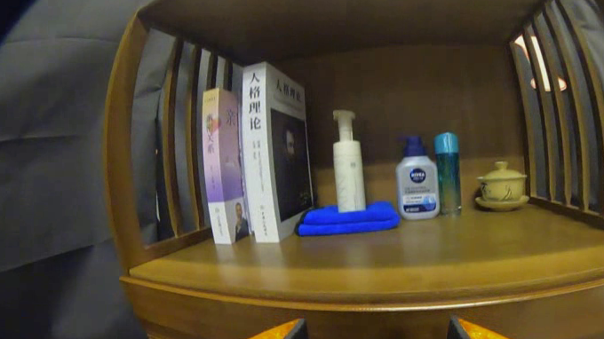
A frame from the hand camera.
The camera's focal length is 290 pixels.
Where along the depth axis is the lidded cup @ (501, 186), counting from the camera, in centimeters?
35.0 centimeters.
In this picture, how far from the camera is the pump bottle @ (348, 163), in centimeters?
42.8 centimeters.
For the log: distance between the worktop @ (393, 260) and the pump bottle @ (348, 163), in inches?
8.6 inches.
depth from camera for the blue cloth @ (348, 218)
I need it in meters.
0.368 meters.
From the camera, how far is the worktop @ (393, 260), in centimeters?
23.4 centimeters.
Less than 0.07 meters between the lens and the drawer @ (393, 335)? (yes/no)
No.
